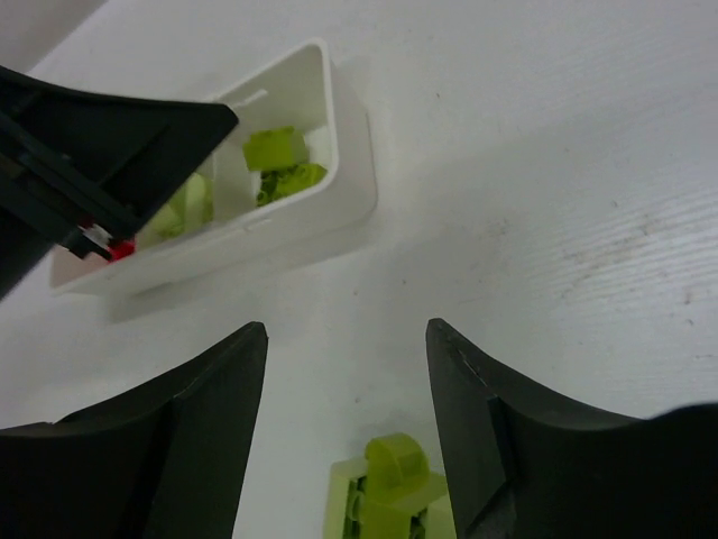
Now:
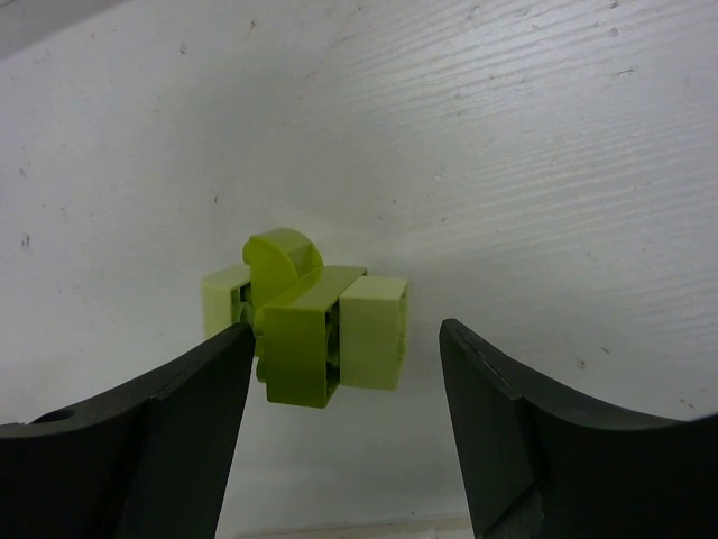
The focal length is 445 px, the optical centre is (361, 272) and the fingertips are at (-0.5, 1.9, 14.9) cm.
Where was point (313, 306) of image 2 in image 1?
[405, 509]
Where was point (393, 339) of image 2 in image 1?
out of view
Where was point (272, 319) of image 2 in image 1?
[373, 513]
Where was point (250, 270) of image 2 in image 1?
[368, 465]
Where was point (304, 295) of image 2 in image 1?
[403, 498]
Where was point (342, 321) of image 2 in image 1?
[428, 527]
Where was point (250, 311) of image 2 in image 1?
[363, 501]
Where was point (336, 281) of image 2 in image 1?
[431, 492]
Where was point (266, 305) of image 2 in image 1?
[371, 501]
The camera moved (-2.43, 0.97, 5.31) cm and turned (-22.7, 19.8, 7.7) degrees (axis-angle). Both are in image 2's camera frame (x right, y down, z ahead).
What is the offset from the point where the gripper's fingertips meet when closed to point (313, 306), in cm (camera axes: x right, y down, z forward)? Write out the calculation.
In image 1: (405, 509)
Lens distortion: small
Without the rotation = (405, 509) rotated by (22.7, -19.8, -7.7) degrees = (269, 318)
Shift in x = 269 - 313 = -44 px
Pixels from centre = 269 - 361 = -92 px
Depth = (focal length * move right - pixels from centre * move ahead) / shift = (445 * (-2.43) - (-92) * 5.31) / (-44) = (-1081.35 - (-488.52)) / (-44) = -592.83 / (-44) = 13.5 cm
Right of the camera = (x - centre x) * depth / focal length = (313 - 361) * 13.5 / 445 = -1.5 cm
Down from the camera = (y - centre y) * depth / focal length = (306 - 272) * 13.5 / 445 = 1.0 cm
Offset = (right, down, depth) - fingertips = (-1.5, 1.0, 13.5) - (-0.5, 1.9, 14.9) = (-1.0, -0.9, -1.4) cm
Is that point where the fingertips would close? maybe
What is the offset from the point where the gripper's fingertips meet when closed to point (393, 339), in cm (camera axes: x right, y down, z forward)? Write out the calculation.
In image 1: out of view, so can't triangulate
Depth ~ 14.2 cm
Right of the camera = (x - centre x) * depth / focal length = (393 - 361) * 14.2 / 445 = 1.0 cm
Down from the camera = (y - centre y) * depth / focal length = (339 - 272) * 14.2 / 445 = 2.1 cm
Offset = (right, down, depth) - fingertips = (1.0, 2.1, 14.2) - (-0.5, 1.9, 14.9) = (1.5, 0.2, -0.7) cm
Is that point where the fingertips would close? yes
